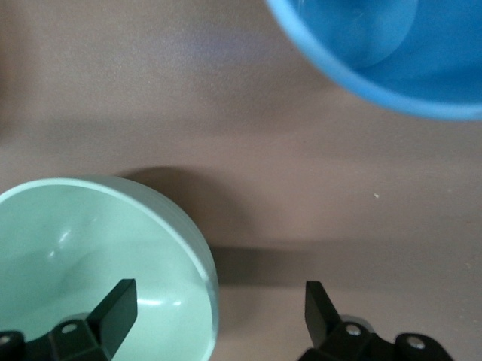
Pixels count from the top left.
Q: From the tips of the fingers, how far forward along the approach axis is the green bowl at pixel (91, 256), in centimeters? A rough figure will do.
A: About 3 cm.
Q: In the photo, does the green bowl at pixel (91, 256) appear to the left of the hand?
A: Yes.
